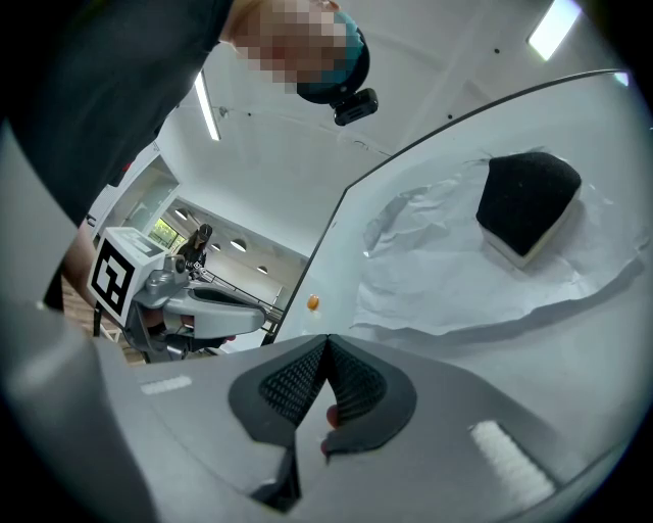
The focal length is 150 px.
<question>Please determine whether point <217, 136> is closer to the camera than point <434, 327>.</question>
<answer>no</answer>
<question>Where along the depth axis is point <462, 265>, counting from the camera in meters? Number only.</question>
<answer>0.12</answer>
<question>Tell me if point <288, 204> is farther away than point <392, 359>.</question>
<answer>yes</answer>
